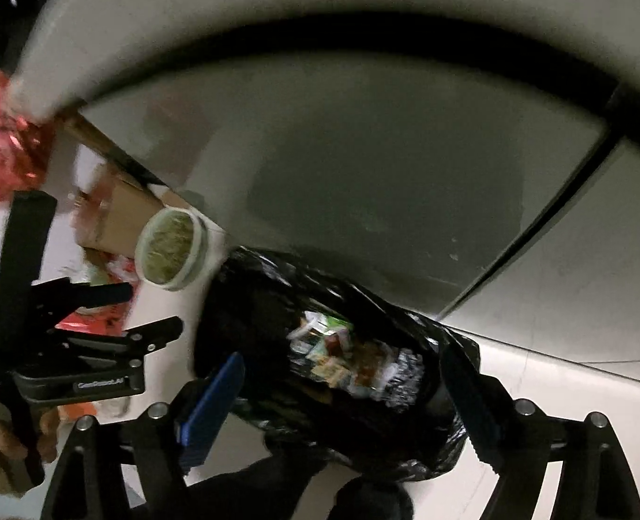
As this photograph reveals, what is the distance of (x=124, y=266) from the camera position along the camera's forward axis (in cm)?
96.4

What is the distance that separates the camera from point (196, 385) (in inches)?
3.46

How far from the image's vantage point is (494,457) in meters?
0.056

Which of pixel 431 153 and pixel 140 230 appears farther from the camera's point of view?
pixel 140 230

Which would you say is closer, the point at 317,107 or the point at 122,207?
the point at 317,107

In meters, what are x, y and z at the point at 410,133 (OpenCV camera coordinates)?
(0.039, -0.057, 0.115)

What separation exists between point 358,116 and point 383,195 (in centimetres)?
7.7

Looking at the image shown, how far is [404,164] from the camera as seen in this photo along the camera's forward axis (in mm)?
143

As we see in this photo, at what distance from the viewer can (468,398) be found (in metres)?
0.088

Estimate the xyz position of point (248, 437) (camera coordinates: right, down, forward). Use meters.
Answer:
(-0.208, 0.483, 0.669)

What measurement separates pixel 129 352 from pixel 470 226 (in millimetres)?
224

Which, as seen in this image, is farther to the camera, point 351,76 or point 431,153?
point 431,153

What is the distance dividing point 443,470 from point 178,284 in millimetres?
884

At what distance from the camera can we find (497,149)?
98 millimetres

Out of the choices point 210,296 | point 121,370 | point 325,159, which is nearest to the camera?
point 121,370

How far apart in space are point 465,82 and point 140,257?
1109 mm

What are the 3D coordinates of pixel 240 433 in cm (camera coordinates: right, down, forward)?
(-23.0, 47.7, 67.7)

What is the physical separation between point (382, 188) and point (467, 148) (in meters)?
0.075

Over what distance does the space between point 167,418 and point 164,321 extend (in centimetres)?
12.3

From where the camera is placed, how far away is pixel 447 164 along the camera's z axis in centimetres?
12.6

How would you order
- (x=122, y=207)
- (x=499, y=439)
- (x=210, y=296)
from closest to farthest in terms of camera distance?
(x=499, y=439), (x=210, y=296), (x=122, y=207)

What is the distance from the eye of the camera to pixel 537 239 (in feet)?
0.483

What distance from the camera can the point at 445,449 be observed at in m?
0.294
